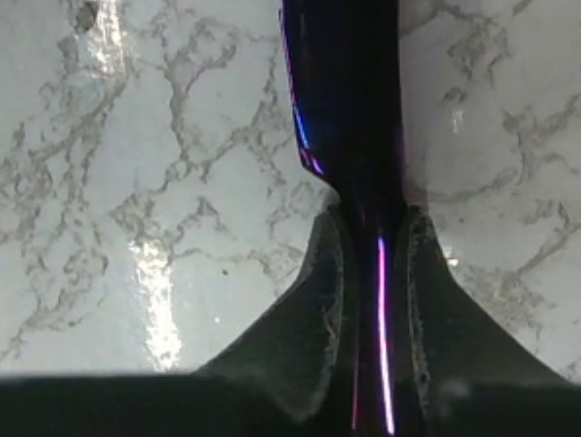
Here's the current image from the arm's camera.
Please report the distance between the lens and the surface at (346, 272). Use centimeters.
Somewhere near 11.5 centimeters.

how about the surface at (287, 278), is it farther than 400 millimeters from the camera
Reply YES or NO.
NO

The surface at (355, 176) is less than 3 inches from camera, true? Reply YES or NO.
NO

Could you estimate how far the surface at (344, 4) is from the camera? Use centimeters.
Maybe 12.3 centimeters.

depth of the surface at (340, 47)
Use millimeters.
127 millimeters.

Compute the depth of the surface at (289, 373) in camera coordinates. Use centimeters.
Somewhere near 7.9 centimeters.

